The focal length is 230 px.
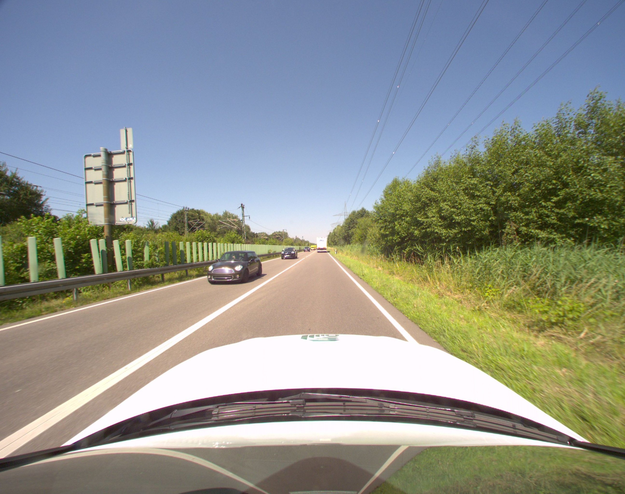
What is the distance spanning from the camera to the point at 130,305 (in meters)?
6.57

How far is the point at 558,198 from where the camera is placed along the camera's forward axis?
25.5 feet

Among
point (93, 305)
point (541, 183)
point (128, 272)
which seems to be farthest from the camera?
point (128, 272)

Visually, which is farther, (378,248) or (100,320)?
(378,248)

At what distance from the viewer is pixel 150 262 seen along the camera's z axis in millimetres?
10189

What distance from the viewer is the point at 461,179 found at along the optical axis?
9634mm

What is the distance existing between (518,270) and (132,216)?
13980 millimetres

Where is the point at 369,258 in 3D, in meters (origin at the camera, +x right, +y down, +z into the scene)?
(5.45, 1.31, 24.17)

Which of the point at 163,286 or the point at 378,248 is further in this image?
the point at 378,248

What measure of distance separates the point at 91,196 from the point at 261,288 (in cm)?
899

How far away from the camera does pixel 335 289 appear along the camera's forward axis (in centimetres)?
842

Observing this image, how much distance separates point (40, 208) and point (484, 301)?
52.6 metres

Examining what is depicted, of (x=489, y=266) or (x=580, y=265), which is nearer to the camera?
(x=580, y=265)

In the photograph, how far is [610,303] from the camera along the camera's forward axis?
12.8ft

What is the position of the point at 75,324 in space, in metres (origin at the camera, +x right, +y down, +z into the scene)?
(-5.11, 1.64, 4.95)

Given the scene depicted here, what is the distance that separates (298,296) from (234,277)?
483cm

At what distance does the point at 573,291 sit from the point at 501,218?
6492 mm

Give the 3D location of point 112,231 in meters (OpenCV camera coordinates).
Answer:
(-9.13, -0.64, 10.45)

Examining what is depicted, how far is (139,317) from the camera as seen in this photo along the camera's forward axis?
17.8ft

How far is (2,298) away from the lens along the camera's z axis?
17.6ft

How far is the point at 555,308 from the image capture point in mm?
4037

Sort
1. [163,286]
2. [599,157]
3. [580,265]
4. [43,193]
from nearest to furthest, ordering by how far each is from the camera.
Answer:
[580,265] < [599,157] < [163,286] < [43,193]

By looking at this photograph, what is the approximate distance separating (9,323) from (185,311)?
140 inches
